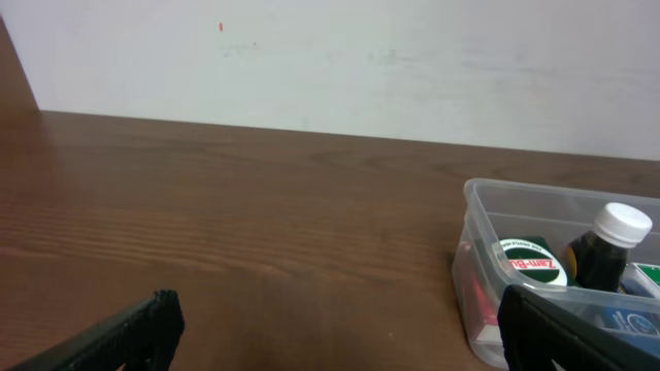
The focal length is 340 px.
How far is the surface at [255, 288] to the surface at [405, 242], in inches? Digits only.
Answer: 6.7
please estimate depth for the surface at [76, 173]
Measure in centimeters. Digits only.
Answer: 44.2
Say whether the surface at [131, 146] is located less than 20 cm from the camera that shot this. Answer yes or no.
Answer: no
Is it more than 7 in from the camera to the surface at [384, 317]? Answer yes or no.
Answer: yes
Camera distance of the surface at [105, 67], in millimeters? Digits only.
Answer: 556
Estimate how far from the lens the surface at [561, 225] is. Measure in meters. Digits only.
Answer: 0.315
